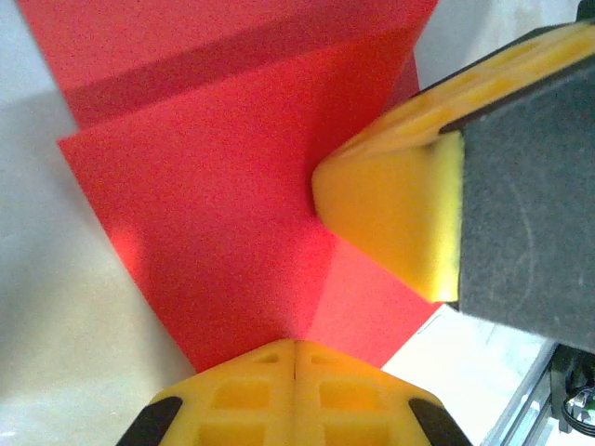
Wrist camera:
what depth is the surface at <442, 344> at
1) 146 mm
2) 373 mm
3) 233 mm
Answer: 1) 146 mm
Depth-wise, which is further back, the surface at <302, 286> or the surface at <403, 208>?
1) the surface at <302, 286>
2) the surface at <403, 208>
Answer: 1) the surface at <302, 286>
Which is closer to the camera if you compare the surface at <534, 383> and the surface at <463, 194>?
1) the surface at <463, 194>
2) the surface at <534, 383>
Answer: 1) the surface at <463, 194>
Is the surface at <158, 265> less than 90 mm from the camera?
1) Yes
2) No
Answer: 1) Yes
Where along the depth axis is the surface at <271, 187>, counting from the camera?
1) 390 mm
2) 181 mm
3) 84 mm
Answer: 3) 84 mm
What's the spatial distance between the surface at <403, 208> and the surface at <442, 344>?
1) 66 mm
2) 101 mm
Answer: 2) 101 mm
